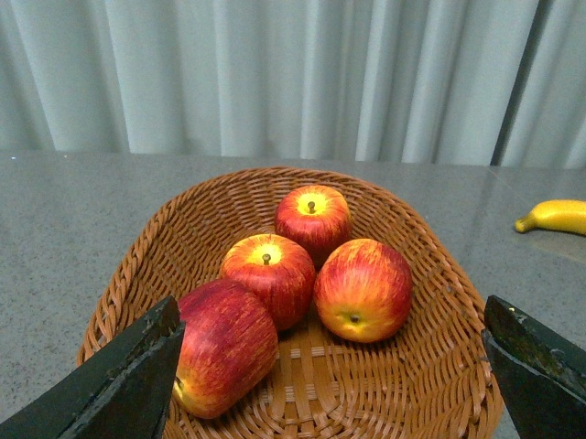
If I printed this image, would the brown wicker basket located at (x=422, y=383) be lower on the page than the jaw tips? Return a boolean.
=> True
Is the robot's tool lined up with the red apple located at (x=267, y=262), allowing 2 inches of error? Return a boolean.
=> False
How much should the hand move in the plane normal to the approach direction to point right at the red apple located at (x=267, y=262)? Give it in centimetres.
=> 2.6 left, 7.9 down
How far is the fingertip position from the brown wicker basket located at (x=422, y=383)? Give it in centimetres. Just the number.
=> 16.3
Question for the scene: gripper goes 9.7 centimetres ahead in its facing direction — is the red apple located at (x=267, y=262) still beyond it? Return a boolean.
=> True
